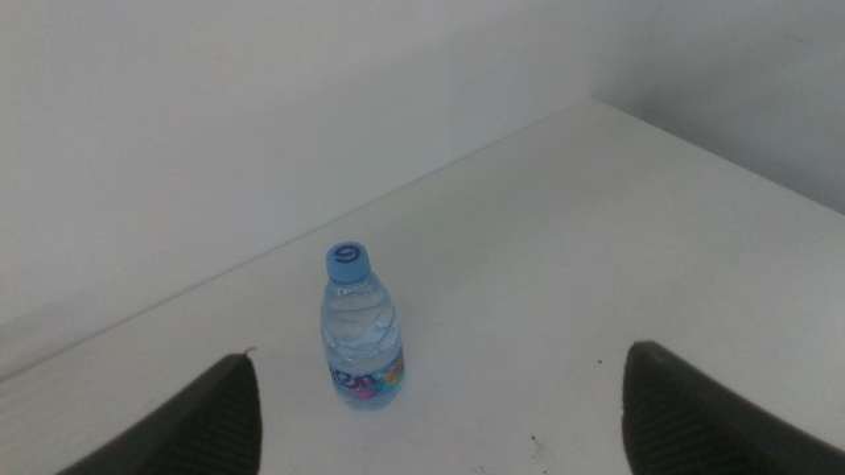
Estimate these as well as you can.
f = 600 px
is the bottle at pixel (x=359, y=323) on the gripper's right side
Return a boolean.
false
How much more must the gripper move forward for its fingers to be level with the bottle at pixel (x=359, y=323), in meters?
approximately 0.302 meters
